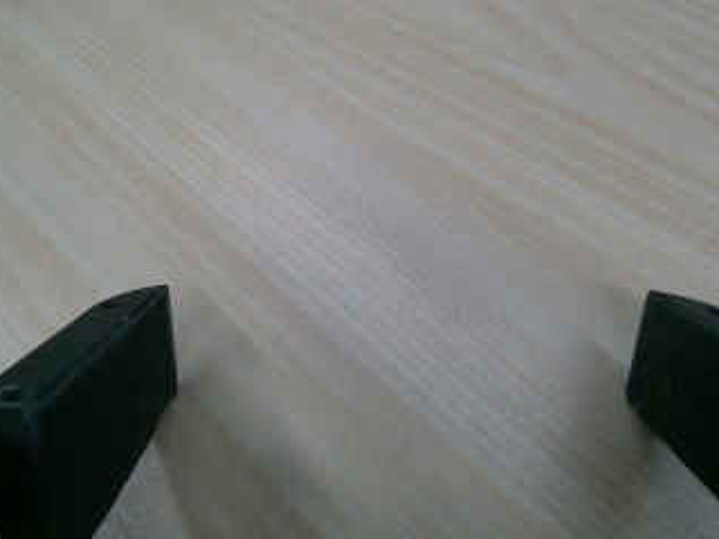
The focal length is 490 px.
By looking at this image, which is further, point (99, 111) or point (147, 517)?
point (99, 111)

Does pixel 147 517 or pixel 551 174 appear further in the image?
pixel 551 174

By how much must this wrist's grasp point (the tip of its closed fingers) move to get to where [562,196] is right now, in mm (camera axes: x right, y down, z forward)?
(43, -25, 9)

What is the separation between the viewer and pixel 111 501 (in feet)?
0.212

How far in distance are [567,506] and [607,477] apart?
1.0 cm

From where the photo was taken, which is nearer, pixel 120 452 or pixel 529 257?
pixel 120 452

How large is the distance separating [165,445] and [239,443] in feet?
0.048

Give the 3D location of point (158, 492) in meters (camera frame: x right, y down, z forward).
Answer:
(-0.037, 0.042, 0.090)

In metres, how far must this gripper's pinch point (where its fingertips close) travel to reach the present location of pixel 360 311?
0.009

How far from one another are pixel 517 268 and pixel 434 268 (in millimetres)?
19

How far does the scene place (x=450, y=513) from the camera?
8.9cm

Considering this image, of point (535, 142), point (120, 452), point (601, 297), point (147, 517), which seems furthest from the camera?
point (535, 142)

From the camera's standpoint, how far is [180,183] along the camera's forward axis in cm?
12.2

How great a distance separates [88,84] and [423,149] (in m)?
0.097

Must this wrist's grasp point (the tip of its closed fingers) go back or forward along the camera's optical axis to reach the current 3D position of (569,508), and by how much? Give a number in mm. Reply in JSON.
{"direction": "back", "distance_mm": 23}

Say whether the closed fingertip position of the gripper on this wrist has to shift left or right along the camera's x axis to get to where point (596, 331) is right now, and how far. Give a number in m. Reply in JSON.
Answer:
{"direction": "right", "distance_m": 0.044}

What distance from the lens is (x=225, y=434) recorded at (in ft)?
0.311

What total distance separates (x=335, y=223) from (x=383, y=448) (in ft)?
0.170

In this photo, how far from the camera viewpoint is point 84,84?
5.42 inches

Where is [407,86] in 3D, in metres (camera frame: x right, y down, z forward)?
(0.014, -0.052, 0.138)

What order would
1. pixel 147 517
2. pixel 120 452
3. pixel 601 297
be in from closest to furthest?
pixel 120 452
pixel 147 517
pixel 601 297

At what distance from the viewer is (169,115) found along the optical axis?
0.132 metres

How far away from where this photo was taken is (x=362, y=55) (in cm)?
14.4

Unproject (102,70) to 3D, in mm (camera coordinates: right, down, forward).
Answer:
(-75, -58, 140)

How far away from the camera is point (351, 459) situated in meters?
0.093

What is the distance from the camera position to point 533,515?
0.291 ft
